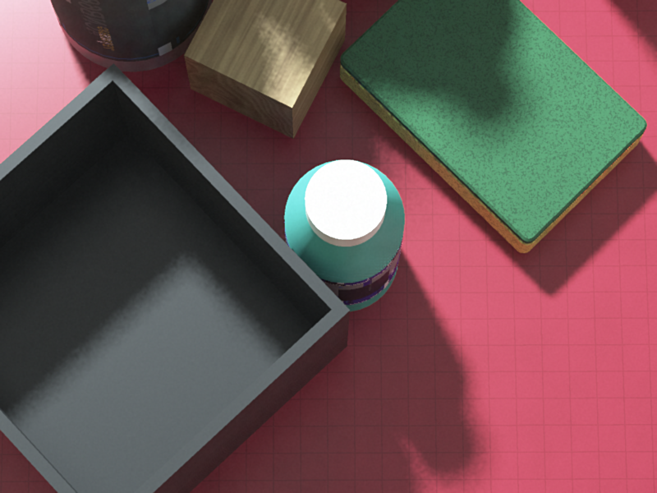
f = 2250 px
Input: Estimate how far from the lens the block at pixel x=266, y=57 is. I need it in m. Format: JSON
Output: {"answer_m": 0.901}
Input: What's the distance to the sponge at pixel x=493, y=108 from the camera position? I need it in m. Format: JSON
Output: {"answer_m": 0.920}
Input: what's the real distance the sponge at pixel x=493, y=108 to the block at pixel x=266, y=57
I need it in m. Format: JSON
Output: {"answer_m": 0.096}
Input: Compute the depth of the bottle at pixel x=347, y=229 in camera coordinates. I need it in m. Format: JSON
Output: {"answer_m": 0.829}
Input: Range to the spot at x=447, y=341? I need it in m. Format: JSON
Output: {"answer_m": 0.926}
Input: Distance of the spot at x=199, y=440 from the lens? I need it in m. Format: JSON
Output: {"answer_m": 0.835}
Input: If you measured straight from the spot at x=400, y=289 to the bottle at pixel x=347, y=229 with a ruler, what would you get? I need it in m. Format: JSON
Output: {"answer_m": 0.107}
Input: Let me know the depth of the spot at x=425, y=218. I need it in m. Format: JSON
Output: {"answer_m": 0.937}
